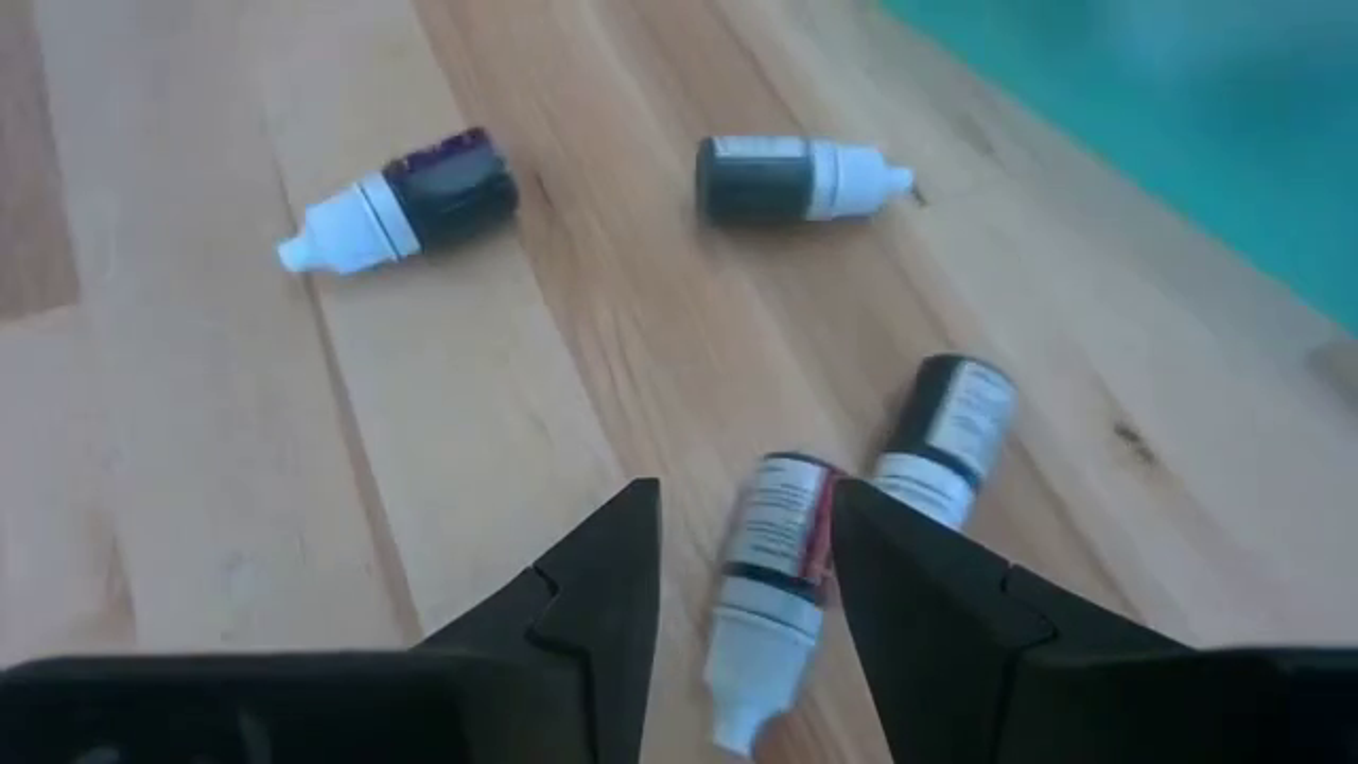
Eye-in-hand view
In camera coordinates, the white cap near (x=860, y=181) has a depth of 152 millimetres.
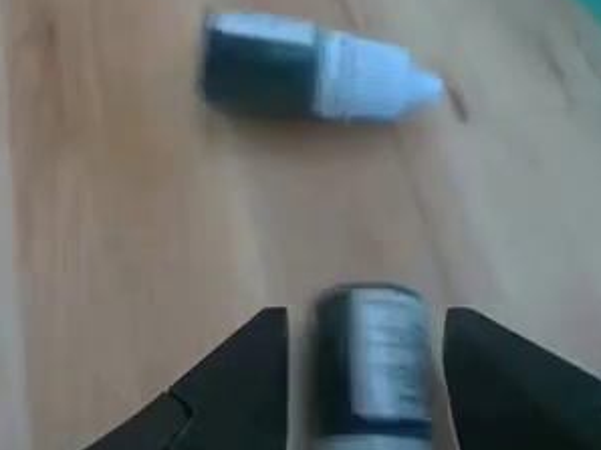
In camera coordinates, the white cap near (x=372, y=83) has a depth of 131 millimetres.
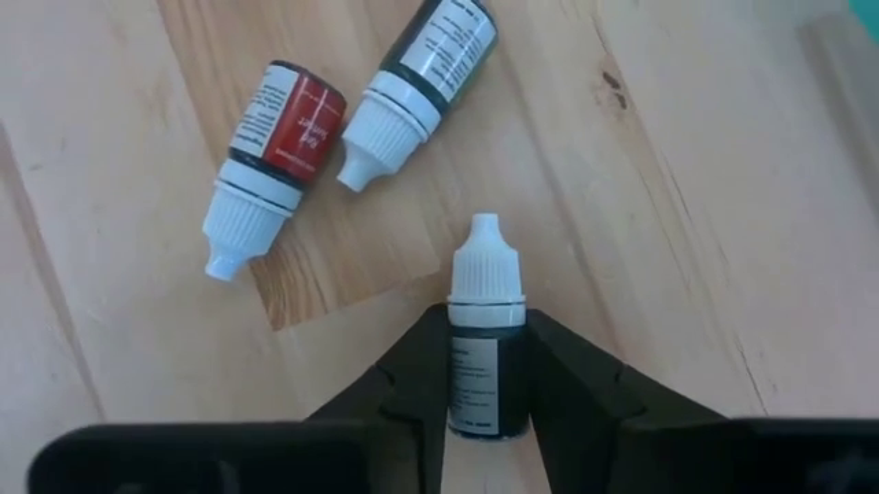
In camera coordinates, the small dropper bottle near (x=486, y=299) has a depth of 83 millimetres.
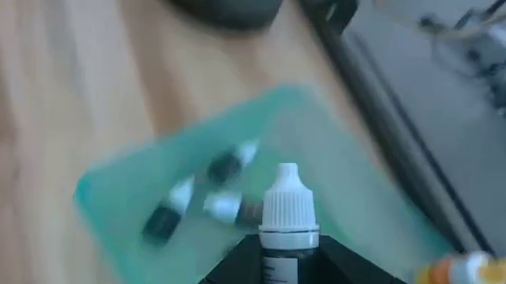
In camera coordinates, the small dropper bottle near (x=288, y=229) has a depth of 93 millimetres.
